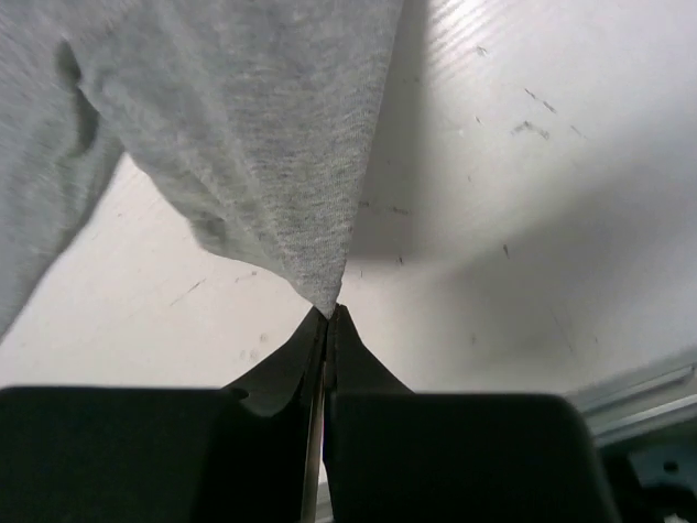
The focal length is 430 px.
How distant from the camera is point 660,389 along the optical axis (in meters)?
0.204

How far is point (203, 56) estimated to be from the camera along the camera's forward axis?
0.677 feet

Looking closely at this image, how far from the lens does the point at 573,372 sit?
0.699 ft

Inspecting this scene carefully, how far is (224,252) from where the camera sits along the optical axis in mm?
245

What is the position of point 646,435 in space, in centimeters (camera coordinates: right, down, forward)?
(15.0, 8.7, 21.2)

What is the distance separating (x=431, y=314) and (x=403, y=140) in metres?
0.089

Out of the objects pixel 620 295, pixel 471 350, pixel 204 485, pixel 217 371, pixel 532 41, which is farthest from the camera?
pixel 217 371

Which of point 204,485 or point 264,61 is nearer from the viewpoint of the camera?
point 204,485

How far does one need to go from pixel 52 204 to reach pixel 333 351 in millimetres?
255

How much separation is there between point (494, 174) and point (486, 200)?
0.012 metres

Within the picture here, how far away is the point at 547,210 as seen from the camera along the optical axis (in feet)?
0.633

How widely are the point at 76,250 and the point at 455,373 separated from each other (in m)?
0.249

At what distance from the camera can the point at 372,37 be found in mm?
183

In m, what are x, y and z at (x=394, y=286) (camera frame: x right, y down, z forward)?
(0.024, 0.013, 0.225)

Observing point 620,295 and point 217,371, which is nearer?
point 620,295

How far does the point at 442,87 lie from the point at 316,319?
12.3 centimetres

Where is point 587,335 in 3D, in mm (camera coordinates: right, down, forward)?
(115, 36, 205)

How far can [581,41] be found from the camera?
170 mm

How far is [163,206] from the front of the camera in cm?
24.9

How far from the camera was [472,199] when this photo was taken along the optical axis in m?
0.200

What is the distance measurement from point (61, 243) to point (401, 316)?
0.740 feet

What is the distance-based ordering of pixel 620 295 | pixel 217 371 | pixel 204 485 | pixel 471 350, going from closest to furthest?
pixel 204 485 → pixel 620 295 → pixel 471 350 → pixel 217 371

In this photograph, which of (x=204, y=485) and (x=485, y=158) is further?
(x=485, y=158)
